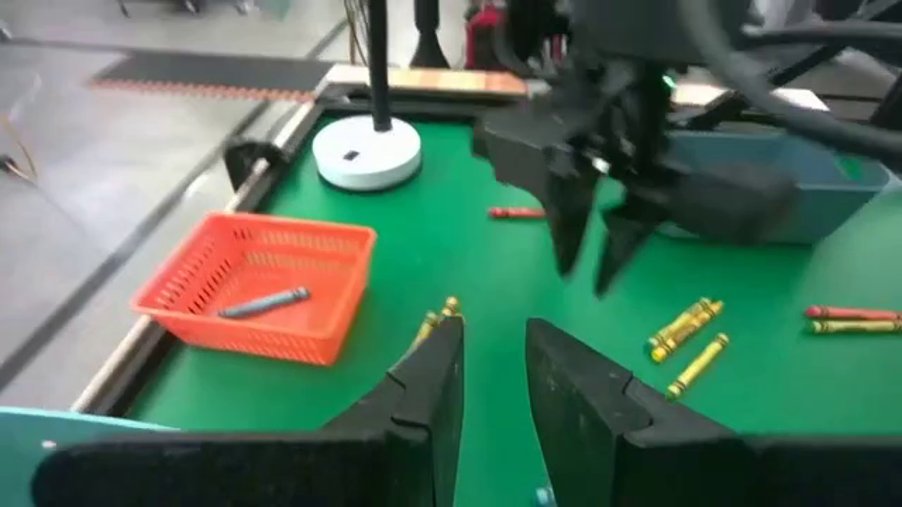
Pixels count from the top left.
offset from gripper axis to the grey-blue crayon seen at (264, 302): 17.3 centimetres to the left, 11.2 centimetres down
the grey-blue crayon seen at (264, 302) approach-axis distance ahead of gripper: 25.2 centimetres
